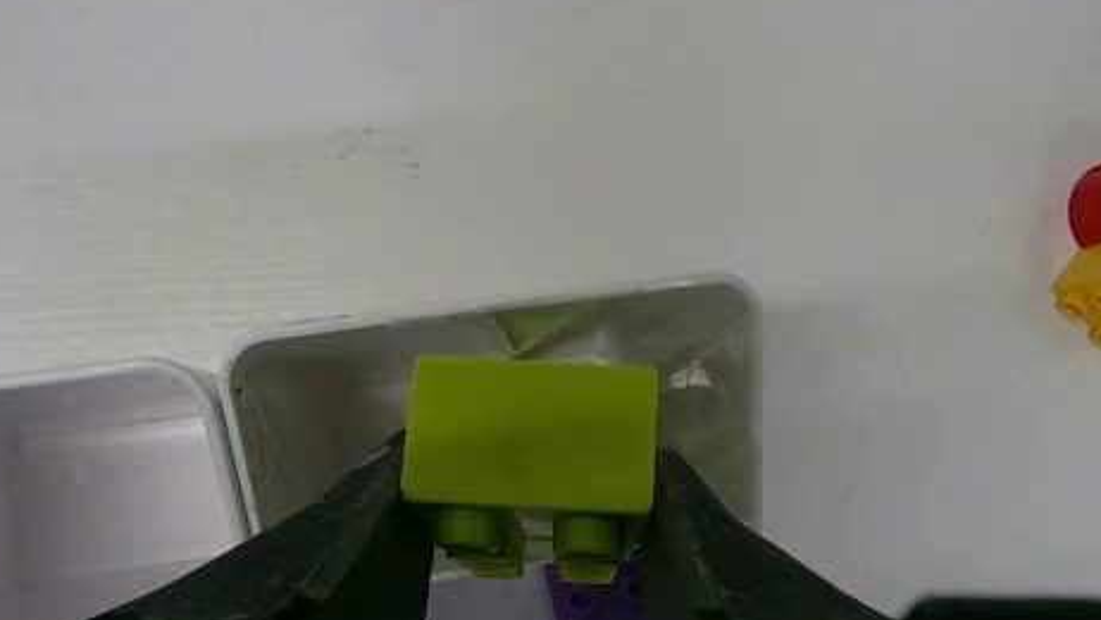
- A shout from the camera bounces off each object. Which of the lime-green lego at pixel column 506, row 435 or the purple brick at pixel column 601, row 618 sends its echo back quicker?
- the lime-green lego
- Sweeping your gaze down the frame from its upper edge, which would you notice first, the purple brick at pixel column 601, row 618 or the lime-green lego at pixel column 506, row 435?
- the lime-green lego
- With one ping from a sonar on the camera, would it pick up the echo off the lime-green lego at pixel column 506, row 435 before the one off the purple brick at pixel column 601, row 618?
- yes
